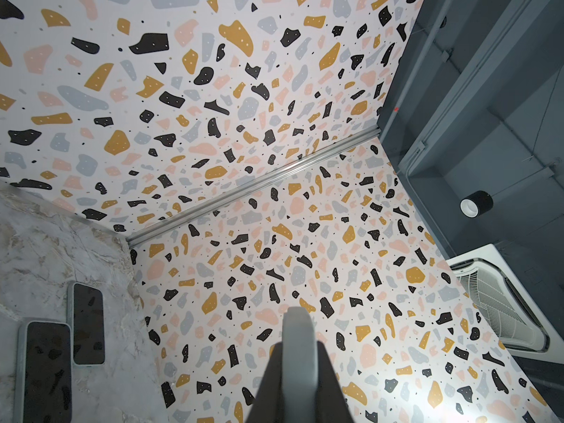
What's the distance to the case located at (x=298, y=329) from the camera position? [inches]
2.9 in
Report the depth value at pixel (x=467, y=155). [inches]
104.1 in
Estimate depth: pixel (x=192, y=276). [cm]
77.5 cm
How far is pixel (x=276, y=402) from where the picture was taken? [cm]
6.2 cm
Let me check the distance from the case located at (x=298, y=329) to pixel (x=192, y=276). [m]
0.776 m
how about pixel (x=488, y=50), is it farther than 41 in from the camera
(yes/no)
yes
